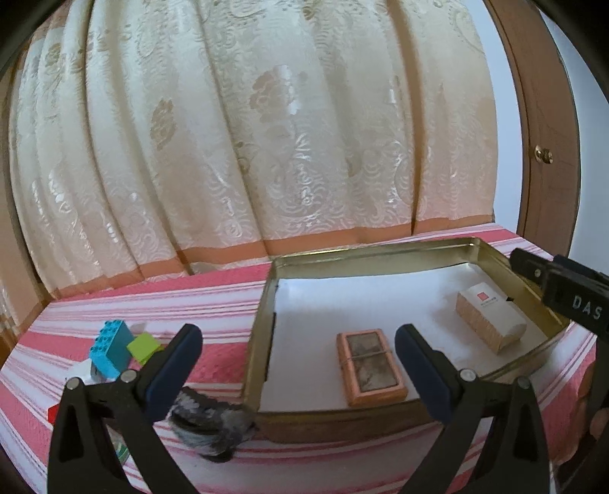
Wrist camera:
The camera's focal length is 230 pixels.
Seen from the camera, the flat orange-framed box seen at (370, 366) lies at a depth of 0.157m.
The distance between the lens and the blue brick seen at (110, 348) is 0.177m.
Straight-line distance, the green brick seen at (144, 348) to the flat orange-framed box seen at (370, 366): 0.213m.
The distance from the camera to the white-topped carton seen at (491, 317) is 0.153m.
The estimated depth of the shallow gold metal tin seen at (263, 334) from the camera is 0.198m.
